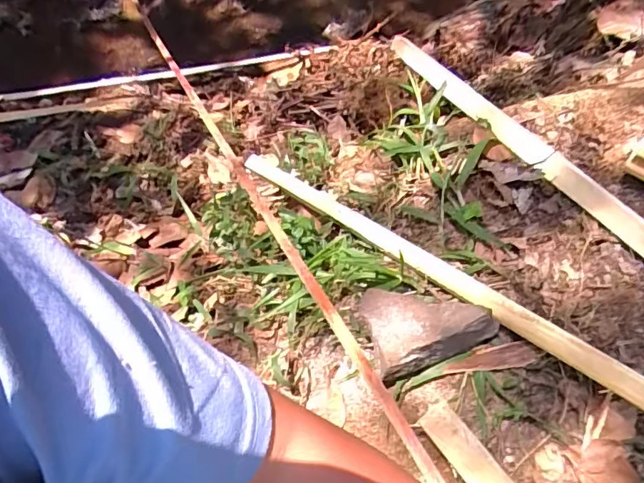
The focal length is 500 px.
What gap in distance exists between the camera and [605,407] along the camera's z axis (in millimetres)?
622

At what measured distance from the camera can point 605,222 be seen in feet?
2.314

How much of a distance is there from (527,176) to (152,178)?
0.957 metres

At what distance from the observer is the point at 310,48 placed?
1.806m

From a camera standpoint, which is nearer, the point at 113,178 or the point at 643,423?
the point at 643,423

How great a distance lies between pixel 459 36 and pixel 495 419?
125.3cm

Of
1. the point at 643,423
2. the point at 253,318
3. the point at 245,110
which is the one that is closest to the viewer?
the point at 643,423

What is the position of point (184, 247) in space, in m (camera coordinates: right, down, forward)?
(-0.306, 0.015, 1.118)

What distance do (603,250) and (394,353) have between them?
32.6 centimetres

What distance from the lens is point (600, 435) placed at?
0.610m

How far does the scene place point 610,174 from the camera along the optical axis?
2.512 ft

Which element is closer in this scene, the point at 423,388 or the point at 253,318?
the point at 423,388

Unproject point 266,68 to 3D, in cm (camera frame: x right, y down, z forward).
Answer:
(-19.2, -59.9, 178.1)

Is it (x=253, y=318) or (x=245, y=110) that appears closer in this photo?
(x=253, y=318)

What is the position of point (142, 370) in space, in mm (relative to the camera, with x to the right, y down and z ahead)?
(-88, 64, 243)

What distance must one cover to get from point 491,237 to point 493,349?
170mm

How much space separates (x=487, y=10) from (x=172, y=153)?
3.781 feet

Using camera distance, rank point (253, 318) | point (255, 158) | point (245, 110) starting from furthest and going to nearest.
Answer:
point (245, 110) → point (255, 158) → point (253, 318)

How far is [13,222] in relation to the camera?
0.712 ft

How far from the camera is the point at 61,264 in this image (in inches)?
8.94

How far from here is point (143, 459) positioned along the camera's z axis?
0.239 metres

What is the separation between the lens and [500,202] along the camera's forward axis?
0.754 m

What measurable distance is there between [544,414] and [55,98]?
1.670 meters
